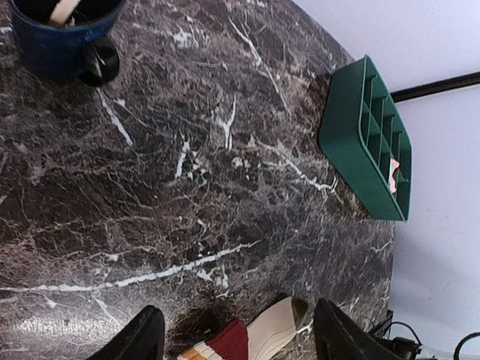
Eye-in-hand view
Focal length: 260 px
Query: how far is the green tray located at [355, 89] off the gripper centerline, left or right? Answer in cm.
Result: Right: 19.8 cm.
Query: What distance lies between the blue cup located at [73, 50] and the tips of the gripper? Answer in cm.
Result: ~18.7 cm.
Query: For the sock located at [274, 329], what's the left/right correction for the gripper? Answer in cm.
Result: Right: 5.2 cm.
